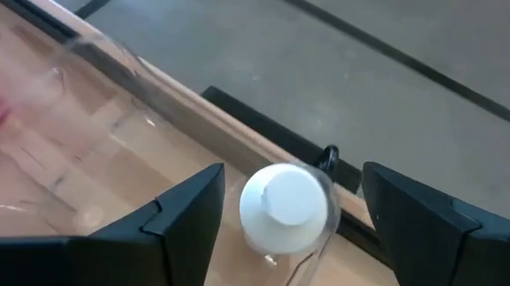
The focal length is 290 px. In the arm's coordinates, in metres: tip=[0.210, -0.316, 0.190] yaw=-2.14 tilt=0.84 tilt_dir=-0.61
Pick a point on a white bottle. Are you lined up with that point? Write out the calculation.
White bottle: at (284, 206)
Spot straight below the gripper: (293, 194)
Offset right in the image: about -0.005 m
Offset up in the image: about -0.005 m
Image right, in the arm's axes = (cos(yaw), sin(yaw)) = (cos(-2.14), sin(-2.14)) = (-0.539, -0.842)
Image up, in the arm's axes = (-sin(yaw), cos(yaw)) = (0.842, -0.539)
Move = offset right * image right + offset up * image up = -0.005 * (-0.539, -0.842) + (-0.005) * (0.842, -0.539) = (-0.002, 0.007) m
New position = tip + move = (0.210, -0.316) + (-0.002, 0.007) = (0.208, -0.309) m
Distance to move = sqrt((-0.002)^2 + 0.007^2) = 0.007 m
Lined up (within 0.02 m)? 0.007 < 0.02, so yes
